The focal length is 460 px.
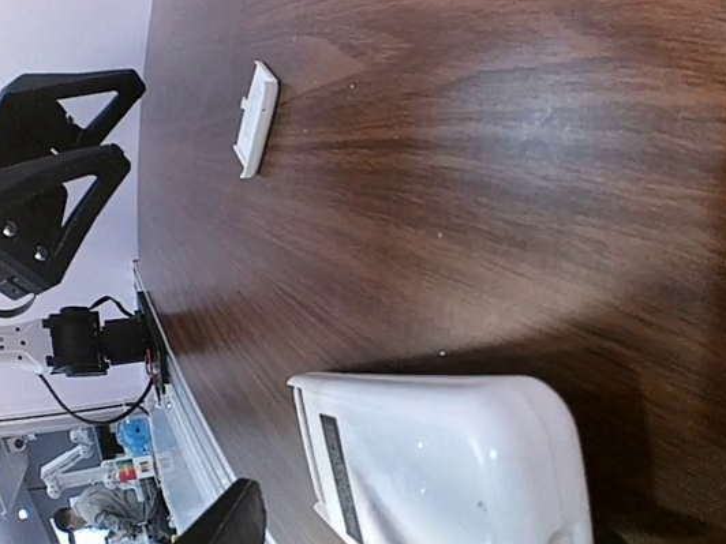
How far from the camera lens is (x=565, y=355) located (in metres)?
0.09

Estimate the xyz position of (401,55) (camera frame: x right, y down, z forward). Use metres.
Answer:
(0.011, -0.061, 0.121)

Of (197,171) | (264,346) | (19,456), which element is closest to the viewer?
(264,346)

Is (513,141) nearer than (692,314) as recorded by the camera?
No

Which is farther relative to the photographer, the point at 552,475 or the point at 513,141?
the point at 513,141

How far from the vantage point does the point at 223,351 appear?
0.29 meters

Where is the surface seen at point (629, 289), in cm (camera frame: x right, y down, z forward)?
(4.8, 0.4, 7.5)

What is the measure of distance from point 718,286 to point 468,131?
66 mm

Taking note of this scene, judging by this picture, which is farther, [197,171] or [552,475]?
[197,171]

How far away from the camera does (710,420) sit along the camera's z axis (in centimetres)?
6.2

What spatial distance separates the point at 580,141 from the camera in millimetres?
80

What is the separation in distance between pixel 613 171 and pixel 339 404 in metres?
0.08

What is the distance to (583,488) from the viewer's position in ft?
0.20

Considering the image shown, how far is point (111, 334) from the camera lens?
1.781ft

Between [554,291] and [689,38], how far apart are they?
0.184 feet

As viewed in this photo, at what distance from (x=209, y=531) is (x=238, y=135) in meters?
0.20

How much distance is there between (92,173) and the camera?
171 millimetres

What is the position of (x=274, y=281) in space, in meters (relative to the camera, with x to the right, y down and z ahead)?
(-0.040, 0.004, 0.206)

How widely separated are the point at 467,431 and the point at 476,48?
3.33 inches

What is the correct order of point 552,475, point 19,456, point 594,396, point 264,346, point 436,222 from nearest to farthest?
point 552,475 < point 594,396 < point 436,222 < point 264,346 < point 19,456

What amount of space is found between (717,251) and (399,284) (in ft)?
0.28

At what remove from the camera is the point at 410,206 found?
124 millimetres

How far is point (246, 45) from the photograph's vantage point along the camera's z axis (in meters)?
0.22
